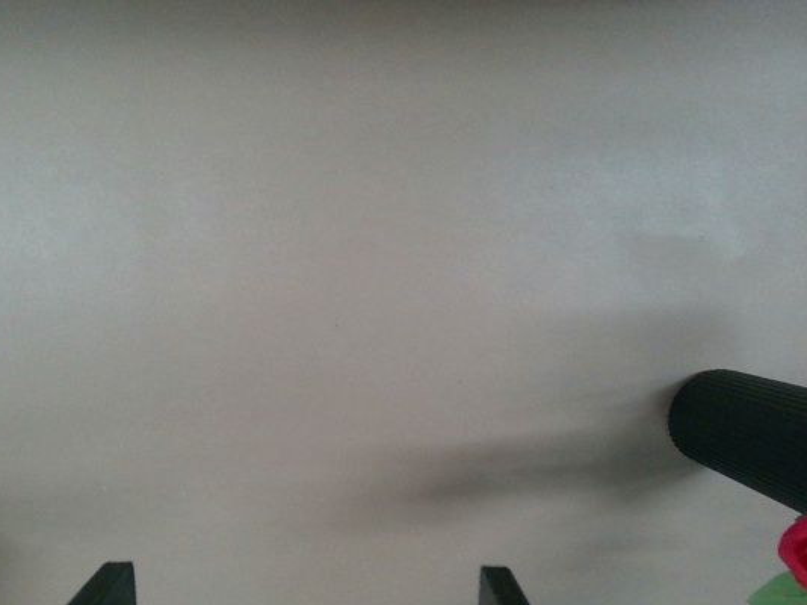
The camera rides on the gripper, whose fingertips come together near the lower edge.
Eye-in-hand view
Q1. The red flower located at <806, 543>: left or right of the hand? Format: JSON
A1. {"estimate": "right"}

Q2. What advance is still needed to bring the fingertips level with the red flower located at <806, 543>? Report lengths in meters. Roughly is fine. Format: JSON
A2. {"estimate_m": 0.11}

